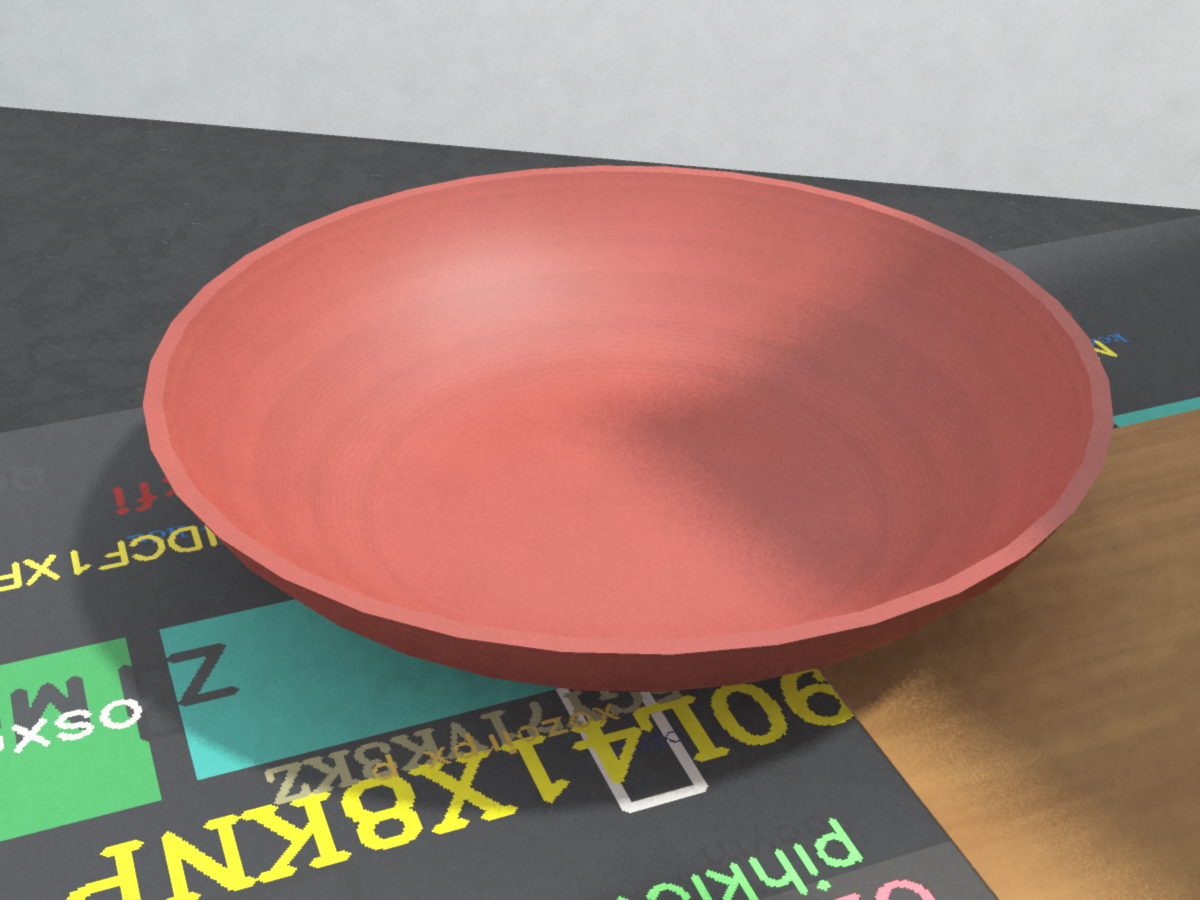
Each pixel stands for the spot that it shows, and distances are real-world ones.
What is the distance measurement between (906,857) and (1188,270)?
205 millimetres

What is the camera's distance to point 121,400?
1.99 meters

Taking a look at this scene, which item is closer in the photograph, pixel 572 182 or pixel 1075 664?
pixel 1075 664

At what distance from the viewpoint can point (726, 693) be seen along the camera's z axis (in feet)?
0.82

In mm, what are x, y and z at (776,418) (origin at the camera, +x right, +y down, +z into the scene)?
(34, -6, 312)

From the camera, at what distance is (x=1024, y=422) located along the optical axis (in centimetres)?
27.7

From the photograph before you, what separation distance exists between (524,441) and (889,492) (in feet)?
0.23

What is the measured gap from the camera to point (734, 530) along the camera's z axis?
0.28 meters

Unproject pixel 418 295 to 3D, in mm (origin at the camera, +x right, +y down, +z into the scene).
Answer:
(-36, -31, 324)

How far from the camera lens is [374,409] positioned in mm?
305

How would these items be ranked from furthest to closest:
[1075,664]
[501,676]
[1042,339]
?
[1042,339], [1075,664], [501,676]

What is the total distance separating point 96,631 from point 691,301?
0.14 meters

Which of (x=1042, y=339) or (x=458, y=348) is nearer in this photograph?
(x=1042, y=339)

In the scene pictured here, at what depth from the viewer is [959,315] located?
0.998 ft

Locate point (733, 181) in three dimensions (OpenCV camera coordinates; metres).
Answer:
(0.028, -0.055, 0.334)

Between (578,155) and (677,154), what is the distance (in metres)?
0.17

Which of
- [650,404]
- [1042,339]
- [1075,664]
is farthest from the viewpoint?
[650,404]

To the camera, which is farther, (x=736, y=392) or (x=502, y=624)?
(x=736, y=392)

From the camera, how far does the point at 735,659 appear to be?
0.21 m

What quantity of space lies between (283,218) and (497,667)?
2.30 meters

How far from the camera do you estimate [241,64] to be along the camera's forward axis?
8.812ft

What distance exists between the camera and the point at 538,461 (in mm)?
299

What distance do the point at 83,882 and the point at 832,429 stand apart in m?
0.16
